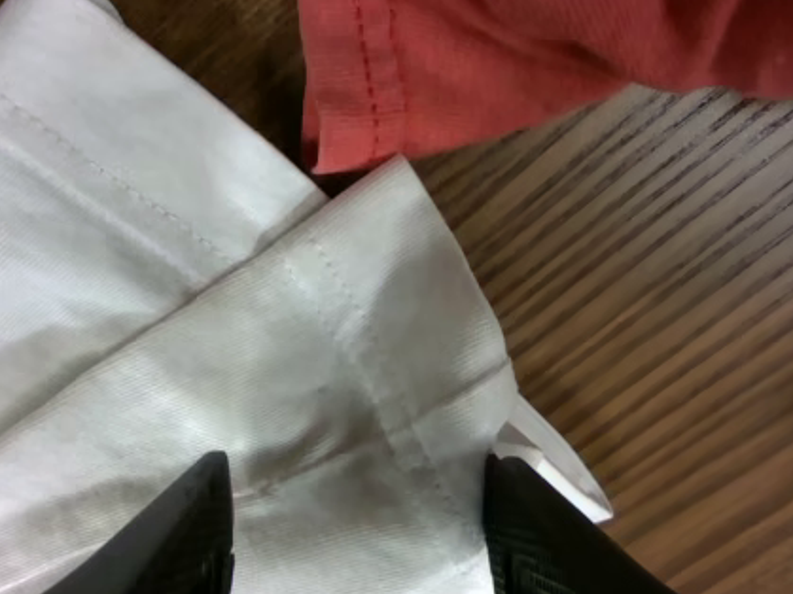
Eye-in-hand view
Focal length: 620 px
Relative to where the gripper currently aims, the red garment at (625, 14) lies 3.1 centimetres right and 6.7 centimetres up.
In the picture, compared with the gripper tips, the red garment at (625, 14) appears higher.
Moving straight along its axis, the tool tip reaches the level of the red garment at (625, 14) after 1.0 centimetres.
